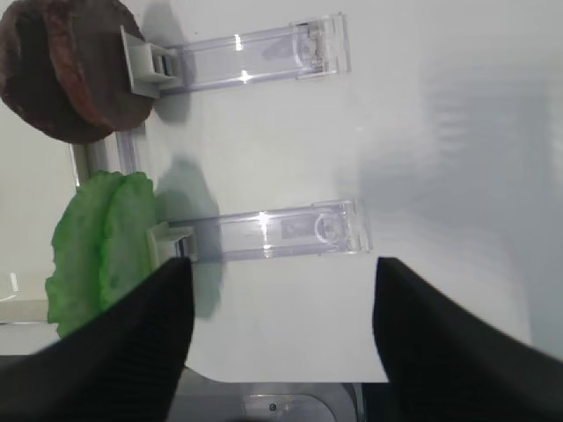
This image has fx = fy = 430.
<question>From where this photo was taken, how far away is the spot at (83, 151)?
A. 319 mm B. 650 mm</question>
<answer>A</answer>
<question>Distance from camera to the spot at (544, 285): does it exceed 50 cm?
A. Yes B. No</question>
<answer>B</answer>
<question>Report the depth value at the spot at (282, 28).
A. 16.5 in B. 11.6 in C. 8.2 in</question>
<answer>B</answer>
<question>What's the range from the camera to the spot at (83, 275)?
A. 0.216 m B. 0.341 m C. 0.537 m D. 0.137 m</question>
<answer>A</answer>
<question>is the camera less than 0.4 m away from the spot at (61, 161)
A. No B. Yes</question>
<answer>B</answer>
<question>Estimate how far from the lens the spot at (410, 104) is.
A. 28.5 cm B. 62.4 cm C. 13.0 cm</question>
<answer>A</answer>
